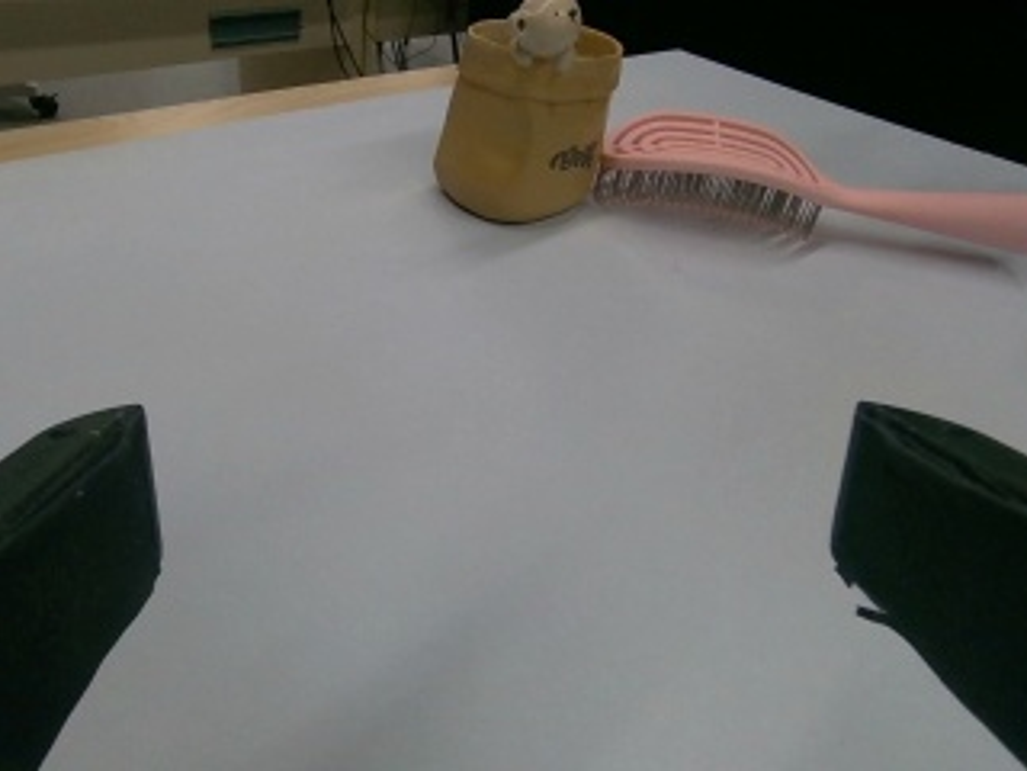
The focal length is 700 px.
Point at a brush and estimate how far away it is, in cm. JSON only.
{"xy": [797, 191], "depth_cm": 34.7}
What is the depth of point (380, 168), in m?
0.379
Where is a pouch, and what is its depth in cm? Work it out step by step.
Position in the image: (527, 120)
Endpoints: (450, 104), (603, 139)
Size in the image = √((603 − 450)² + (139 − 104)²) = 157 px
Physical size ≈ 7.5 cm
Depth = focal length × physical size / size in the image = 700 × 7.5 / 157 = 33.4 cm
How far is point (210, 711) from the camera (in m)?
0.148
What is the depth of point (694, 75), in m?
0.601
